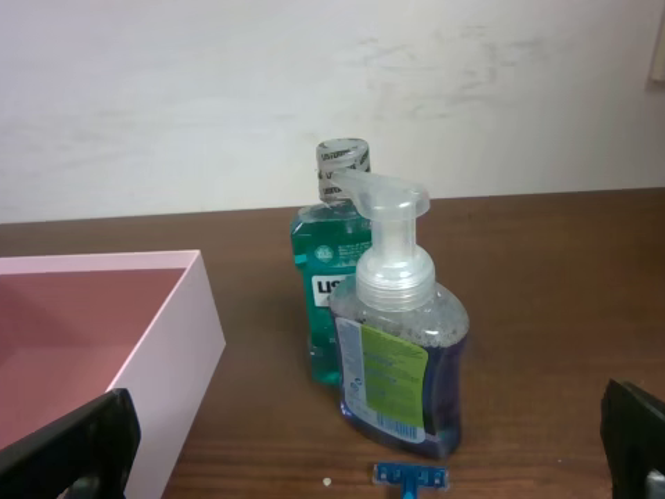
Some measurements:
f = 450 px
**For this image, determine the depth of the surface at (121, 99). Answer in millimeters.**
Approx. 593 millimetres

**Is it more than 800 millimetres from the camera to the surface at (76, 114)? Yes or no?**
No

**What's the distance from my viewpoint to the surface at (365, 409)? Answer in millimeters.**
Approx. 276 millimetres

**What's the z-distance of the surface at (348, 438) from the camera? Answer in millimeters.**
Approx. 292 millimetres

